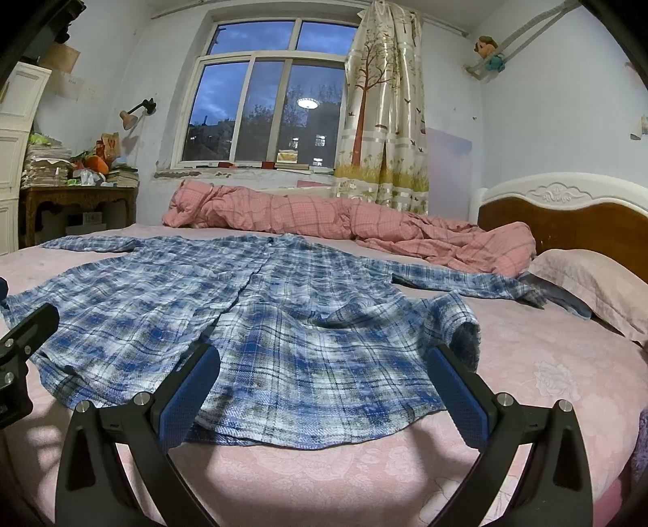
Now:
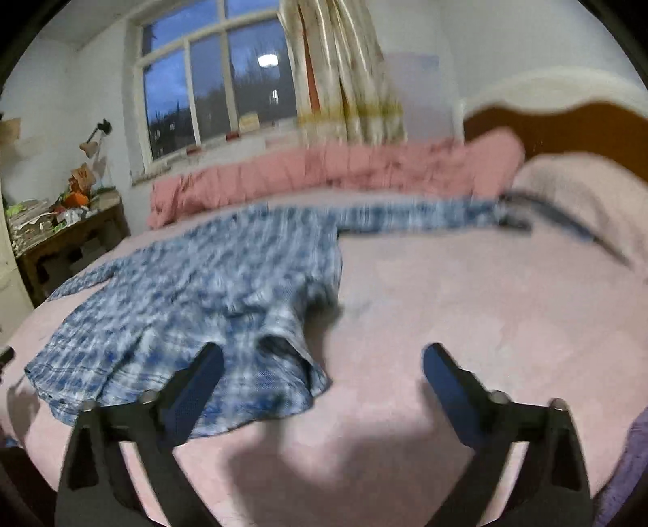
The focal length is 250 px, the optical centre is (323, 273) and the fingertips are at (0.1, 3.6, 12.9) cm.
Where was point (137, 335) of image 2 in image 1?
[209, 316]
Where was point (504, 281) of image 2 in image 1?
[539, 334]
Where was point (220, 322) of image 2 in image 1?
[316, 328]
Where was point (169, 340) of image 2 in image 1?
[269, 332]
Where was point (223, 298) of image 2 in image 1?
[302, 306]
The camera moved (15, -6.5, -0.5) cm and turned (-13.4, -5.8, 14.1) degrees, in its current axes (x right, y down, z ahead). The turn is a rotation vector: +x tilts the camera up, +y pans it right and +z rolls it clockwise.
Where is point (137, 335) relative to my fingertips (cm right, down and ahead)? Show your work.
Same point in image 1: (209, 316)
Lens distortion: too large to triangulate
Depth ≈ 24.6 cm
Right of the camera ≈ -23.7 cm
Down from the camera ≈ 7.9 cm
Offset = (right, down, depth) - fingertips = (-23.7, 7.9, 24.6) - (0.1, 3.6, 12.9) = (-23.8, 4.3, 11.7) cm
Between the fingers? no
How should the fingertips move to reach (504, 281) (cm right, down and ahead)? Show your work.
Same point in image 1: (539, 334)
Lens distortion: too large to triangulate
Depth ≈ 24.8 cm
Right of the camera ≈ 22.4 cm
Down from the camera ≈ 1.0 cm
Offset = (right, down, depth) - fingertips = (22.4, 1.0, 24.8) - (0.1, 3.6, 12.9) = (22.3, -2.6, 11.9) cm
Between the fingers? no
